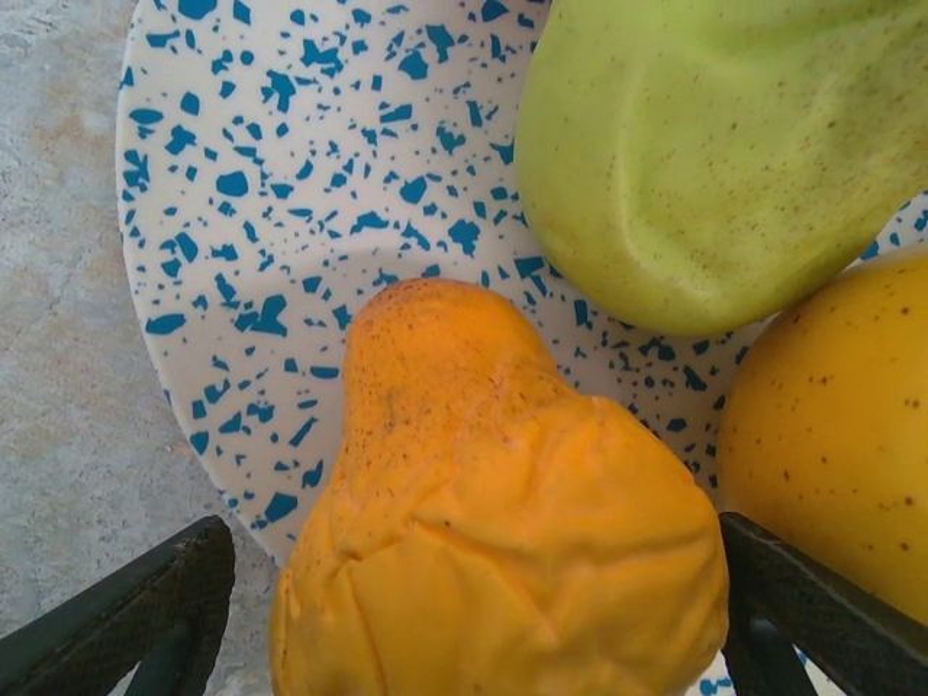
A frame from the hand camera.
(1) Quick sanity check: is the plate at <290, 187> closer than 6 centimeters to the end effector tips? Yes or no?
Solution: No
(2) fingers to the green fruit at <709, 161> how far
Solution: Roughly 7.0 centimeters
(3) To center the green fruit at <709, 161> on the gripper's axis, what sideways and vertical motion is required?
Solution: Right 3.3 centimeters, then up 6.0 centimeters
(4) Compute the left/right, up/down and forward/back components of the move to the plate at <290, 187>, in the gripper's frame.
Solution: Left 3.9 centimeters, then up 4.8 centimeters, then forward 5.6 centimeters
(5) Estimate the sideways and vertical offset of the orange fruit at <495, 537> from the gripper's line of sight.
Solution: Right 0.3 centimeters, then up 2.2 centimeters
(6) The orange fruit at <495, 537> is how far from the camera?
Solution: Roughly 6.7 centimeters
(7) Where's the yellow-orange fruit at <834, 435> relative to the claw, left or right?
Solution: Right
